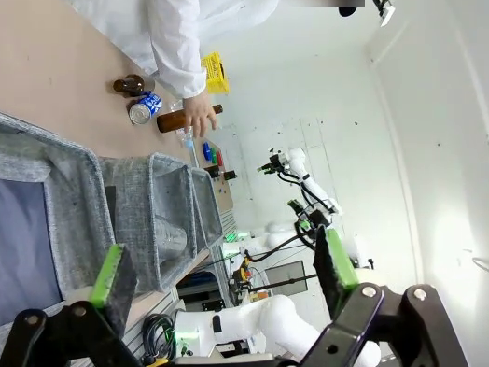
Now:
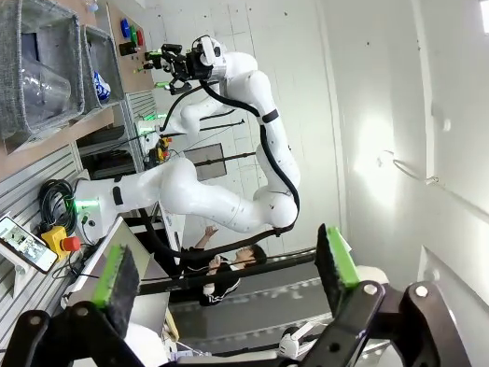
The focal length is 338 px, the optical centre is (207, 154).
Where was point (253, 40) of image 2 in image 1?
[327, 153]
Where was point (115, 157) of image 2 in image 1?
[196, 276]
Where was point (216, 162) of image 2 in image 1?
[298, 281]
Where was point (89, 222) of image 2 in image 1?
[187, 352]
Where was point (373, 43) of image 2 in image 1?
[444, 144]
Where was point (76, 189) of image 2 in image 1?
[175, 320]
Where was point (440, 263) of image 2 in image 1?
out of view
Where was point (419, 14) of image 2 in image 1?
[485, 107]
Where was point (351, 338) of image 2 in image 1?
on the gripper
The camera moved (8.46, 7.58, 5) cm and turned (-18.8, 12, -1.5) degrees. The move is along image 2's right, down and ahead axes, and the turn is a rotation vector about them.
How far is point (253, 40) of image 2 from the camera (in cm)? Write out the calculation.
In image 1: (327, 153)
Lens distortion: small
Corrected for the turn = (327, 153) rotated by (18.8, -12, 1.5) degrees = (257, 43)
Disparity in x = 257 - 253 = 4 px, too small to triangulate
Estimated depth: about 379.7 cm
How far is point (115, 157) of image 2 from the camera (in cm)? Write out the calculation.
In image 1: (196, 276)
Lens distortion: too large to triangulate
Estimated depth: about 245.9 cm
